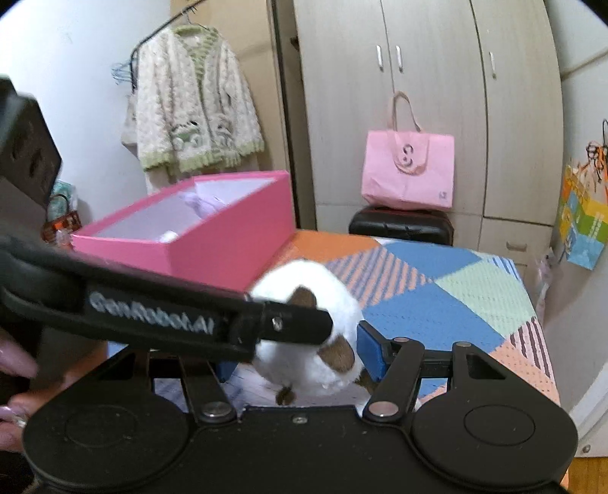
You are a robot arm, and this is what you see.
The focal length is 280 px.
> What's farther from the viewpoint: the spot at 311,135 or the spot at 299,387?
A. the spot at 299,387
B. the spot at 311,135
B
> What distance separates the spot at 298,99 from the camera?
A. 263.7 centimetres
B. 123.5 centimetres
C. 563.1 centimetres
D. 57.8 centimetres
B
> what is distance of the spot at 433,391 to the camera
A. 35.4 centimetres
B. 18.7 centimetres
B
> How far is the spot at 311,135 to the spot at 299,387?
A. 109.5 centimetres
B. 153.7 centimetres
A
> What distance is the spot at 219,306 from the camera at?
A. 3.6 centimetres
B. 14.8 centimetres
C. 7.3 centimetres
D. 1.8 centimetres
C
